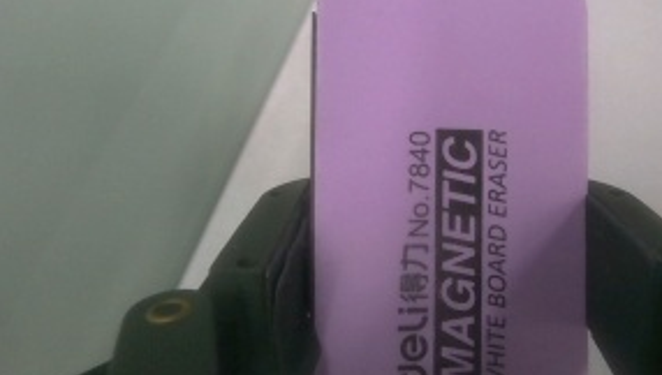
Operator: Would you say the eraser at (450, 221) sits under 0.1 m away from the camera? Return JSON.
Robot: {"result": true}
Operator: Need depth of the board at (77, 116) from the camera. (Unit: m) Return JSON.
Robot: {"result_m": 0.120}
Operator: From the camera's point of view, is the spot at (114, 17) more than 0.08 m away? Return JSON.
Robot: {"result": true}
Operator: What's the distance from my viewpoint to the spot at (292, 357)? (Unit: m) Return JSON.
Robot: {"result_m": 0.073}
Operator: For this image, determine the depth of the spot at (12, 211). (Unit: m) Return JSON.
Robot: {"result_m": 0.112}
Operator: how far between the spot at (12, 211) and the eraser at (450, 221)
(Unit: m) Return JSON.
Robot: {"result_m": 0.091}
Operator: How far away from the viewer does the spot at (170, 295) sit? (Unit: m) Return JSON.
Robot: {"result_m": 0.072}
